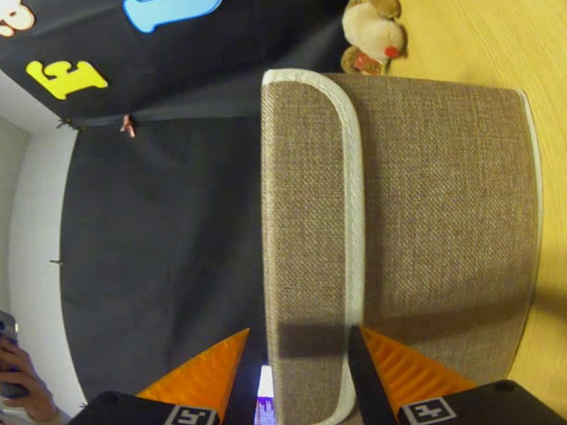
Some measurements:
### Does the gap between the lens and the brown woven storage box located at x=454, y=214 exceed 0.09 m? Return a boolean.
true

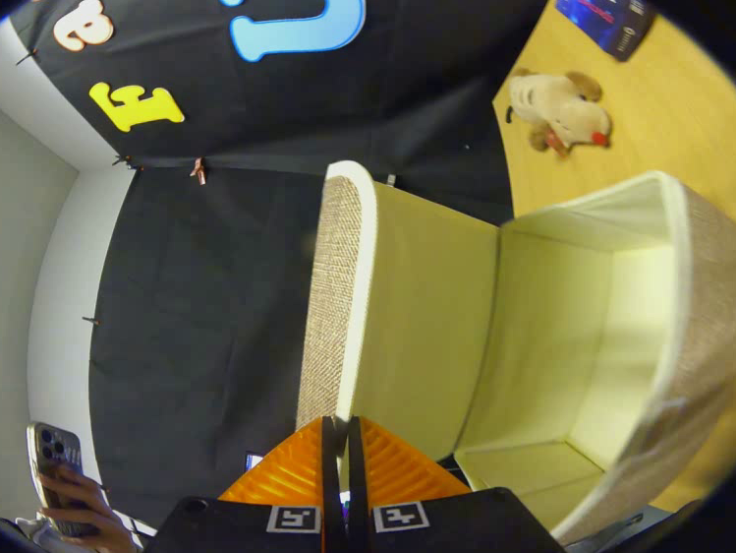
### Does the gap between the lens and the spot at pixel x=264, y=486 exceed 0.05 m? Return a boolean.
true

